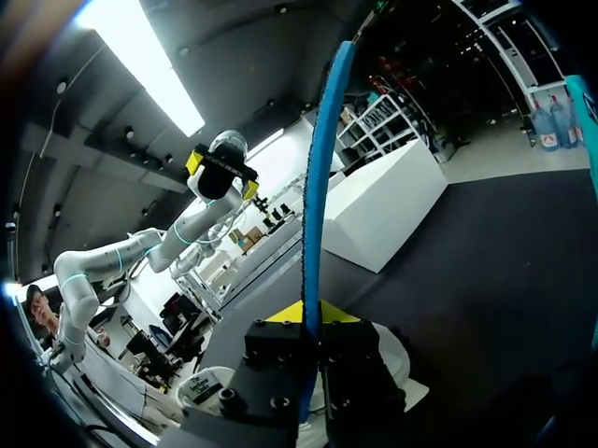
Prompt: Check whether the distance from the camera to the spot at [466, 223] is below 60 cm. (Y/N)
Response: Y

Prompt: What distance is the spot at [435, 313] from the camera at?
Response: The spot at [435, 313] sits about 19.7 cm away.

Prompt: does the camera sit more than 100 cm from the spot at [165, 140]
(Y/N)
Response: Y

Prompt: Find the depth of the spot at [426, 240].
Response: 32.8 cm.

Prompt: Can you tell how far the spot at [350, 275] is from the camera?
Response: It's 43.0 cm away.

